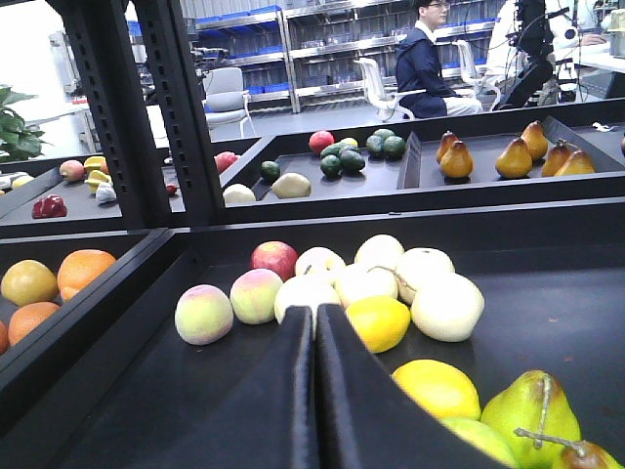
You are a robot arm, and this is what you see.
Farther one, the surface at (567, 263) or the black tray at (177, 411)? The surface at (567, 263)
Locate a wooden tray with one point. Not in this picture
